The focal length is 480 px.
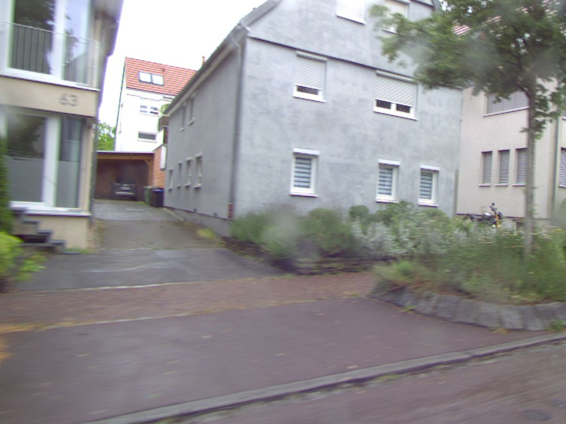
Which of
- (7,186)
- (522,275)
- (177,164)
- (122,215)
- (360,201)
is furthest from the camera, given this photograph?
(177,164)

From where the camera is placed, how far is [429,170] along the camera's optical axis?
613 inches

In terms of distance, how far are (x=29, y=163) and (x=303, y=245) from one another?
20.7 ft

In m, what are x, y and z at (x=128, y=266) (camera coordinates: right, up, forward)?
(-2.71, -0.93, 8.83)

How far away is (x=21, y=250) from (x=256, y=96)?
257 inches

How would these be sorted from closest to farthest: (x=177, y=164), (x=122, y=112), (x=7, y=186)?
(x=7, y=186) < (x=177, y=164) < (x=122, y=112)

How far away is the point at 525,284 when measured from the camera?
590 cm

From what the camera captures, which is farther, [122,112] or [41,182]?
[122,112]

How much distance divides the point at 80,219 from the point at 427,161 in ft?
33.7

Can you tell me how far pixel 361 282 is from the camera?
771cm

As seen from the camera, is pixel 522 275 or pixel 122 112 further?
pixel 122 112

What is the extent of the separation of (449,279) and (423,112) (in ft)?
33.3

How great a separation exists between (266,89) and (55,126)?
16.6 ft

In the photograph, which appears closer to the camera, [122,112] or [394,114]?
[394,114]

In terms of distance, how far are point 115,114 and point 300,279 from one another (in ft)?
147

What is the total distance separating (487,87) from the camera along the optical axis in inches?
347

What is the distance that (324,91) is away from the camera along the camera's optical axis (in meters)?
13.6

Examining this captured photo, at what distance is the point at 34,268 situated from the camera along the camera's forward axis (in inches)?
326

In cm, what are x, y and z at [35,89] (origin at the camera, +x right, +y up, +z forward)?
(-526, 253, 1081)

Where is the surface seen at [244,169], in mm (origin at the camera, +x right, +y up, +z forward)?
(-986, 1094, 12817)

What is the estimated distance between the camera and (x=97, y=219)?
15.8m

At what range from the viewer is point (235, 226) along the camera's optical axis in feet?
39.1

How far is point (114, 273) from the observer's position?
27.0 feet
